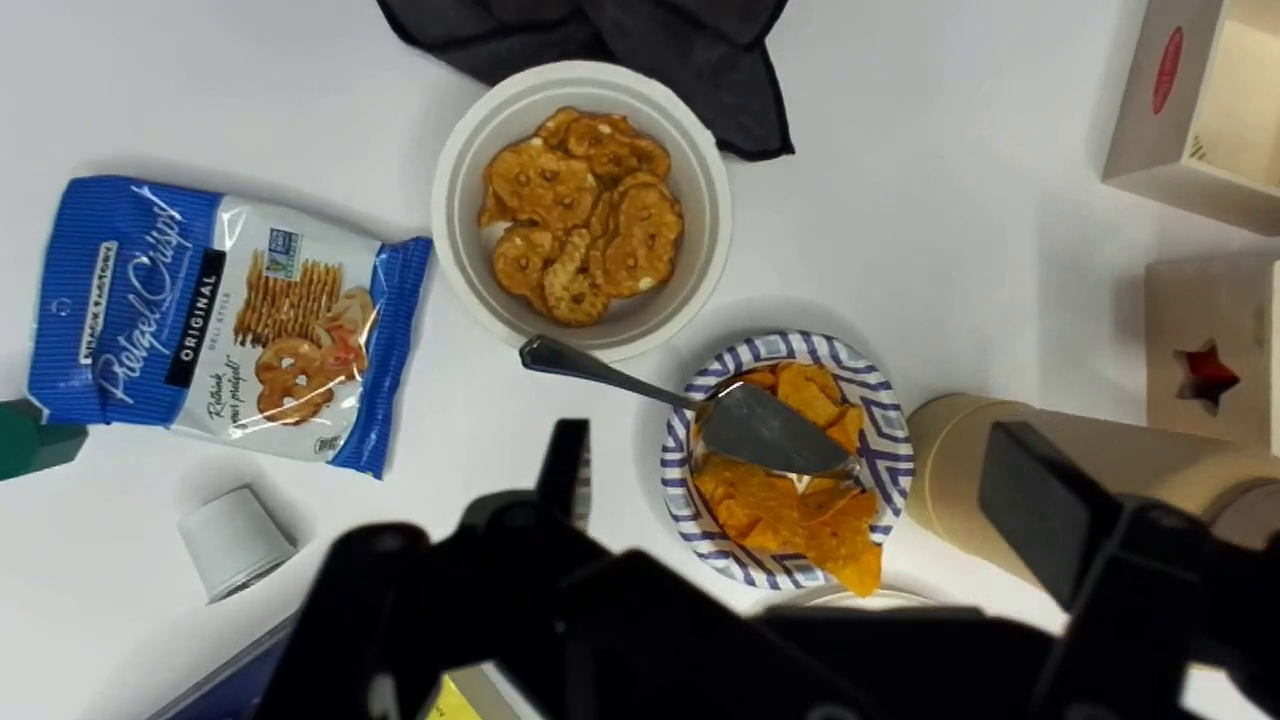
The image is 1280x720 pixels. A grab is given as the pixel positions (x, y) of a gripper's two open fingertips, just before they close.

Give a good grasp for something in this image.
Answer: [[186, 578], [300, 497]]

